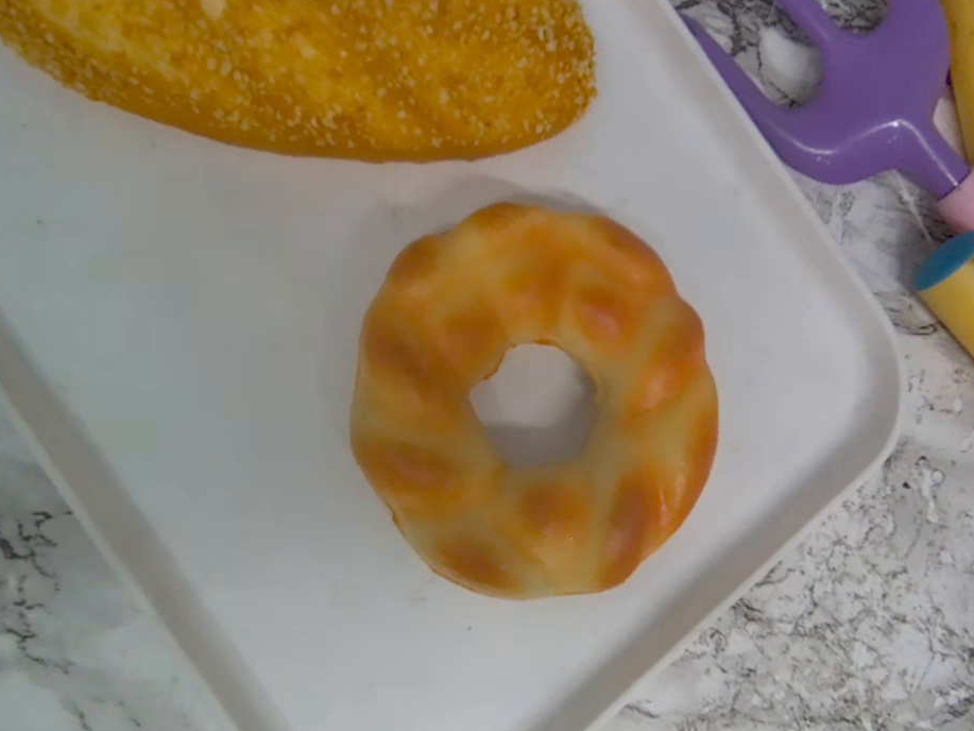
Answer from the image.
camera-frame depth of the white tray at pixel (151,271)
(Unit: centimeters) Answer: Around 19.6 centimeters.
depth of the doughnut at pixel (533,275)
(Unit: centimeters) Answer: Around 19.6 centimeters.
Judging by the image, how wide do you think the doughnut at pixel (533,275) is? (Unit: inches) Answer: Around 3.9 inches.
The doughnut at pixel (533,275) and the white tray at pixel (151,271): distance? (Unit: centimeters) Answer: Around 10.6 centimeters.
